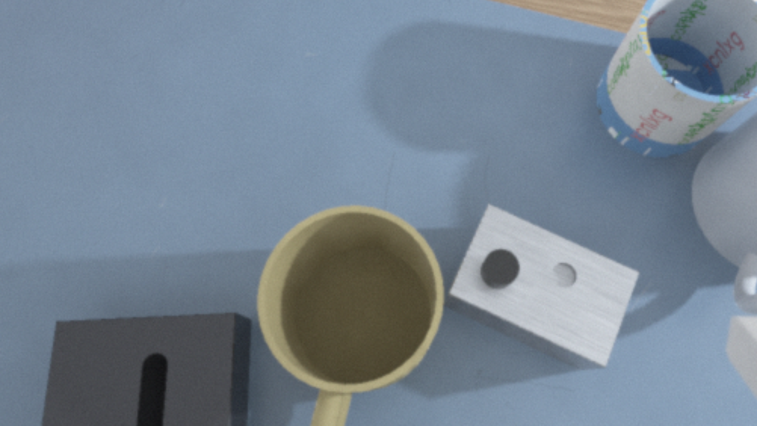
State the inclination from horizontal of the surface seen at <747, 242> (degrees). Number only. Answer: 90
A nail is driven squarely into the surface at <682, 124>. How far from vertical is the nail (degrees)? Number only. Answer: 89
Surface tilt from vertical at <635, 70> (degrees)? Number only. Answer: 0
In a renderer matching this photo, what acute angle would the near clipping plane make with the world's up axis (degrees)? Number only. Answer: 75
